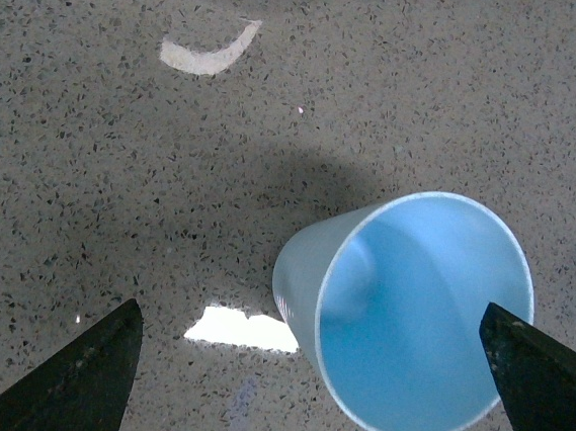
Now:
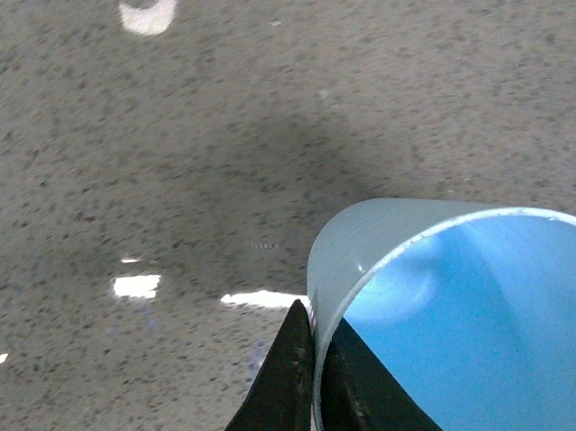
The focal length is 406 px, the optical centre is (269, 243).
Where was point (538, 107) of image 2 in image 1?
[558, 179]
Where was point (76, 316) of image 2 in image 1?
[174, 326]
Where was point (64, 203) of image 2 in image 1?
[178, 222]
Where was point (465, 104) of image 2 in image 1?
[504, 171]
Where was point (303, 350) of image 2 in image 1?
on the gripper
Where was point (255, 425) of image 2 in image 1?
on the gripper
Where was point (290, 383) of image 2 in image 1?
on the gripper
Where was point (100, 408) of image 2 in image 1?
[183, 417]
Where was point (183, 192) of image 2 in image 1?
[280, 222]
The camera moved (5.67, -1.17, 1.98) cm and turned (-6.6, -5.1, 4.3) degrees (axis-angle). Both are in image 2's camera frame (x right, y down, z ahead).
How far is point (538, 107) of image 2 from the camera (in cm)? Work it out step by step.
Same point in image 1: (558, 179)
Lens distortion: small
Without the rotation = (558, 179) rotated by (6.6, 5.1, -4.3) degrees = (618, 98)
Shift in x = 618 - 538 = 80 px
Pixels from centre = 618 - 269 = 349 px
Depth = (focal length * move right - pixels from centre * move ahead) / shift = (406 * 5.67 - 349 * 1.98) / 80 = (2302.02 - 691.02) / 80 = 1611 / 80 = 20.1 cm
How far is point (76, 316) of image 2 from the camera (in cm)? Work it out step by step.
Same point in image 1: (174, 326)
Lens distortion: small
Without the rotation = (174, 326) rotated by (6.6, 5.1, -4.3) degrees = (217, 283)
Shift in x = 217 - 76 = 141 px
Pixels from centre = 217 - 269 = -52 px
Depth = (focal length * move right - pixels from centre * move ahead) / shift = (406 * 5.67 - (-52) * 1.98) / 141 = (2302.02 - (-102.96)) / 141 = 2404.98 / 141 = 17.1 cm
